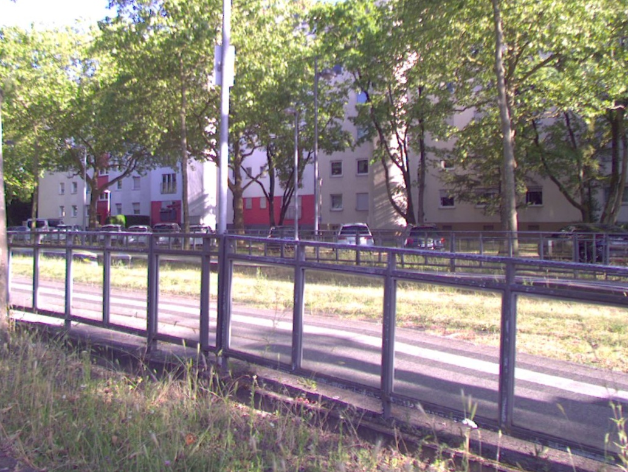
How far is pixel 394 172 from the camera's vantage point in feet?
142

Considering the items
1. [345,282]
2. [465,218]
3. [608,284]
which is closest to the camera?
[608,284]

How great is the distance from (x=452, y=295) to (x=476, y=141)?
840 inches

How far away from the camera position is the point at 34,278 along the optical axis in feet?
20.6

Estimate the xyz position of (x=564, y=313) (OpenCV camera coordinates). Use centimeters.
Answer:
(378, 113, 951)

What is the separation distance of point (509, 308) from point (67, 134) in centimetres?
3382

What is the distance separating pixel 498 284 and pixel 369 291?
255cm

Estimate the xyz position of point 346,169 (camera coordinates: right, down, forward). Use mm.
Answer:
(2669, -5359, 50183)

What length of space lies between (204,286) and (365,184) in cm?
3705

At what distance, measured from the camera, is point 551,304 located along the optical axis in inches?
428

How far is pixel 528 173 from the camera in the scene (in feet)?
139

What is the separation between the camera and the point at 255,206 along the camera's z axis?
55.6 m

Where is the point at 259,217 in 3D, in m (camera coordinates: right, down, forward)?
(-5.05, -1.65, 55.36)

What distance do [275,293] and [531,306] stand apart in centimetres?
460

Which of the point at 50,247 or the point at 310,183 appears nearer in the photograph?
the point at 50,247

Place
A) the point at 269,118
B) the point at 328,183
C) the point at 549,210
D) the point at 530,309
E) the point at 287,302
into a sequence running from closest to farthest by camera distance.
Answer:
the point at 530,309, the point at 287,302, the point at 269,118, the point at 549,210, the point at 328,183

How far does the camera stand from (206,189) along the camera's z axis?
2098 inches

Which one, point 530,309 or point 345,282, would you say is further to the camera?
point 345,282

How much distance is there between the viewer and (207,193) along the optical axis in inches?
2100

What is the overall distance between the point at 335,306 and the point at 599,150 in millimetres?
32816

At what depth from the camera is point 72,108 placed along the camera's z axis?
30.2 metres

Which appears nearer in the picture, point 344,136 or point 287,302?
point 287,302

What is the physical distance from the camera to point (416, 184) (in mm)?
37831
